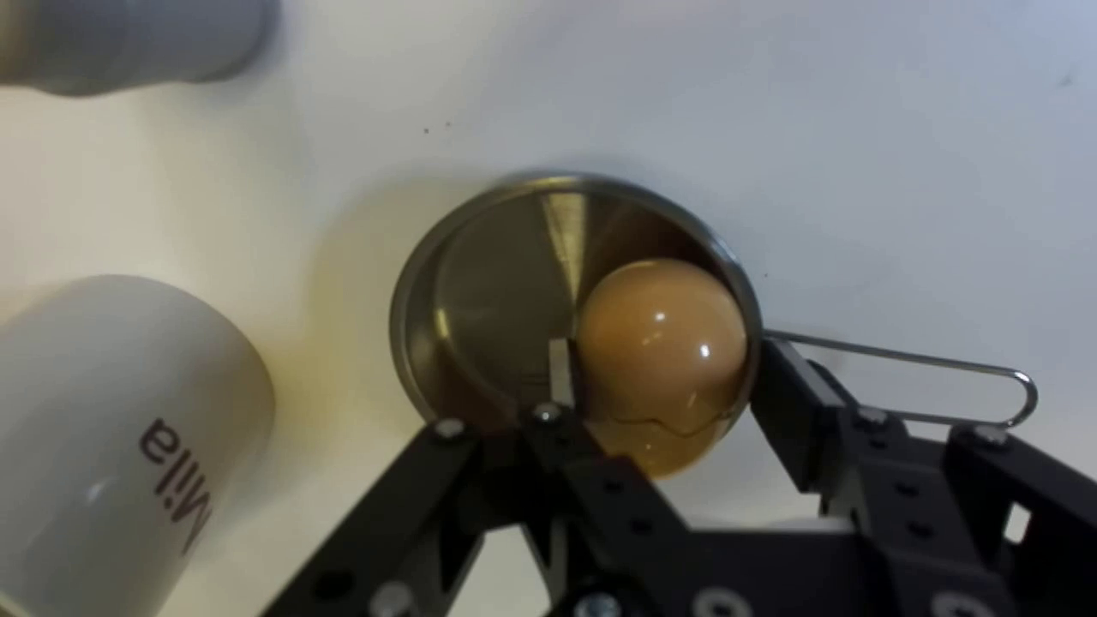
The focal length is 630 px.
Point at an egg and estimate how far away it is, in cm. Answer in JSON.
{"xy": [663, 322], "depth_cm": 15.3}
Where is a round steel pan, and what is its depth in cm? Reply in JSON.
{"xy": [502, 299], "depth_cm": 18.3}
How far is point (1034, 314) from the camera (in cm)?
18.2
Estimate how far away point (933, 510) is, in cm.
9.2
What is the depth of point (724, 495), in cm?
22.1
